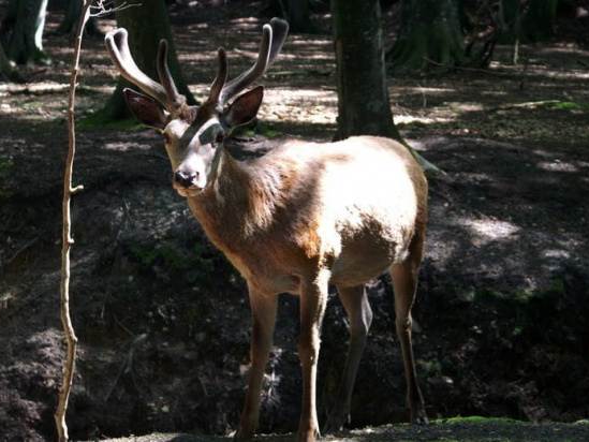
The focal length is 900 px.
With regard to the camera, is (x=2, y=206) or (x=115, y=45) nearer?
(x=115, y=45)

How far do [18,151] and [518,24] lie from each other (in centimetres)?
1448

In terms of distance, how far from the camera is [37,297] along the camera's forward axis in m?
8.39

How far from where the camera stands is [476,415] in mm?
7911

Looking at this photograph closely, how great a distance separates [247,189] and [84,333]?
3.52 meters

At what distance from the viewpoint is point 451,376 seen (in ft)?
26.0

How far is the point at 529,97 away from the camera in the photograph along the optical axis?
15038mm

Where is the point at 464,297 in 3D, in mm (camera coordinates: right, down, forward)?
(1550, 702, 8189)

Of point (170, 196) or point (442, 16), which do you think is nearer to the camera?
point (170, 196)

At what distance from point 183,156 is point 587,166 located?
22.7 ft

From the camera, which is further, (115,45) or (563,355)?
(563,355)

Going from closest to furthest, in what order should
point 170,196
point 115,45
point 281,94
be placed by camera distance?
point 115,45
point 170,196
point 281,94

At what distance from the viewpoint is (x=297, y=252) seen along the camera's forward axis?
5414mm

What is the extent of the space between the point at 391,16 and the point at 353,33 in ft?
63.7

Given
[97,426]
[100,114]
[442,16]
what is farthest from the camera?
[442,16]

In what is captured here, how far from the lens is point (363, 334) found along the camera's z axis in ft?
21.7

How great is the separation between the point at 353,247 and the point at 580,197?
15.6 feet

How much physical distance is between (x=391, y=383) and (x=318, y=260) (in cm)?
276

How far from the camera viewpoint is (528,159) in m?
10.7

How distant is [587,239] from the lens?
29.5 ft

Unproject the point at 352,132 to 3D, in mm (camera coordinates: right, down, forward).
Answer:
(623, -952, 9638)

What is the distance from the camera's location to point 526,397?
25.8 feet

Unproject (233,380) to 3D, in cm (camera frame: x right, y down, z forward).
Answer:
(-54, 140, 790)
